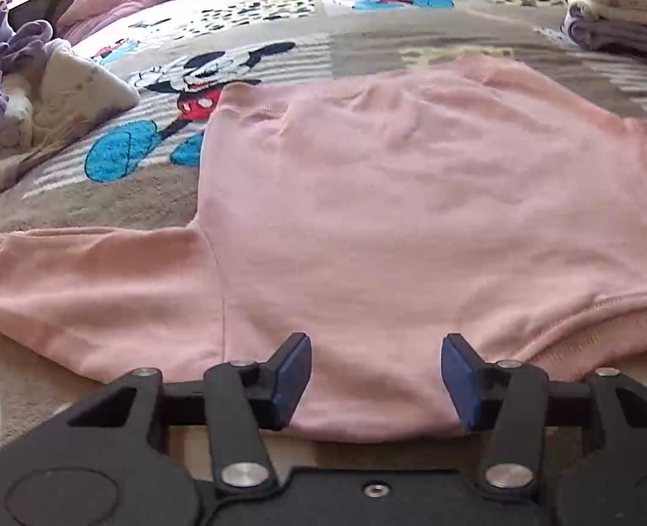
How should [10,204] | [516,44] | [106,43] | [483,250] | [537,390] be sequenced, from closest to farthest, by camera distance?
[537,390] < [483,250] < [10,204] < [516,44] < [106,43]

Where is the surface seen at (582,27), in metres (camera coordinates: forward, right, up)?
(0.478, 0.351, 0.326)

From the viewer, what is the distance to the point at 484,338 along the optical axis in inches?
7.53

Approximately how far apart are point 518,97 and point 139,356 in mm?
369

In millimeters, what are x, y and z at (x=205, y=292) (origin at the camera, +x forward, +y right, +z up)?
(227, -62, -16)

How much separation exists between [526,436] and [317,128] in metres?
0.306

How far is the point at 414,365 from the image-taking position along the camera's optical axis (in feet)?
0.620

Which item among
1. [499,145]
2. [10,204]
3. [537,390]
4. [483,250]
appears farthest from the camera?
[10,204]

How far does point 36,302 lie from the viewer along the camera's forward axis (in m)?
0.229

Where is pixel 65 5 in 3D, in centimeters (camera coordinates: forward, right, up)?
(150.7, -120.4, 111.4)

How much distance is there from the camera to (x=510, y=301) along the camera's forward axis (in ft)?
0.666

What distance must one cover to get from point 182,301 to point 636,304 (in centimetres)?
23.2

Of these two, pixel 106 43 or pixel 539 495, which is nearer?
pixel 539 495

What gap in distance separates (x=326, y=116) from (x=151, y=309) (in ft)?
0.707

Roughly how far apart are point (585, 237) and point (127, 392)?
240mm

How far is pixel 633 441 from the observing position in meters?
0.057

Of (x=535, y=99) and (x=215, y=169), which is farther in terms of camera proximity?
(x=535, y=99)

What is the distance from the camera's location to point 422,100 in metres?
0.365

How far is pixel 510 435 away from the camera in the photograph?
0.070 metres

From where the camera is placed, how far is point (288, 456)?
0.173m

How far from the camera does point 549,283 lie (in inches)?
8.12

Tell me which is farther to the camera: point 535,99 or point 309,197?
point 535,99

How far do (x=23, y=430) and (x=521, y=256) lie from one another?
28.3 centimetres
